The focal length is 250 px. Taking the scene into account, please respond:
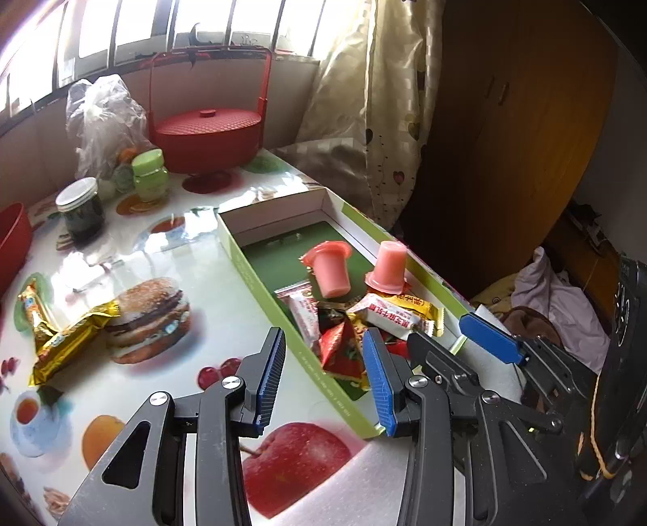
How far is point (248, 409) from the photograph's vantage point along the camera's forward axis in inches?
2.76

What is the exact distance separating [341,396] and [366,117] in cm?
62.9

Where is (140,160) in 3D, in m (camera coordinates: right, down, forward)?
(-0.254, -0.157, 0.255)

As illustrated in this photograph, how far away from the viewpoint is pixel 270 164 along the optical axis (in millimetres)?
419

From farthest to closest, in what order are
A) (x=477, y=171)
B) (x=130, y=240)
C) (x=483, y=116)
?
(x=477, y=171)
(x=483, y=116)
(x=130, y=240)

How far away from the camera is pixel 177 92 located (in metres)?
0.369

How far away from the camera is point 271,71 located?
1.633 feet

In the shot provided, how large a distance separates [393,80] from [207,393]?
73.2 centimetres

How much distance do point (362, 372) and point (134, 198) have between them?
386mm

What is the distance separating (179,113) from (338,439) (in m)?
0.632

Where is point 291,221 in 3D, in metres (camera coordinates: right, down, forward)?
(-0.036, -0.062, 0.300)

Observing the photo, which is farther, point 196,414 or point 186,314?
point 186,314

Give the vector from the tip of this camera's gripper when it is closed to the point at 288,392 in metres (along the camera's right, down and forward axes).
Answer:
(-0.025, 0.056, 0.040)

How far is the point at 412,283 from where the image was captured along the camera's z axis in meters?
0.254

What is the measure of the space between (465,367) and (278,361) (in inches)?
3.78

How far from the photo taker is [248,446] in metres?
0.136

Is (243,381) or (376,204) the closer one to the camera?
(243,381)

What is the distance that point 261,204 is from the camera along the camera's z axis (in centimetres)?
26.5

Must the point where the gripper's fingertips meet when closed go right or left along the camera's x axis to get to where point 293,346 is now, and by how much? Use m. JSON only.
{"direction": "left", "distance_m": 0.021}

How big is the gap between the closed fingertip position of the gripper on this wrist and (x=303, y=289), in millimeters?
95

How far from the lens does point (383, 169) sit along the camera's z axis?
0.619m

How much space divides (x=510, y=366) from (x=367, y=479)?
20.3 centimetres

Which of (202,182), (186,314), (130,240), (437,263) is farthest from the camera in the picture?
(437,263)

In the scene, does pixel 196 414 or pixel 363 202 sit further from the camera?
pixel 363 202

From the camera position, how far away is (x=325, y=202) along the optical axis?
1.055 feet

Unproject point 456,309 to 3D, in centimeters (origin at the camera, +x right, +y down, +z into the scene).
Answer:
(13.3, 3.7, 21.8)

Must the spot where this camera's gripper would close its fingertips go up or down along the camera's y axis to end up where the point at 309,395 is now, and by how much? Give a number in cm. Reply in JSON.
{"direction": "down", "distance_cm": 5.9}
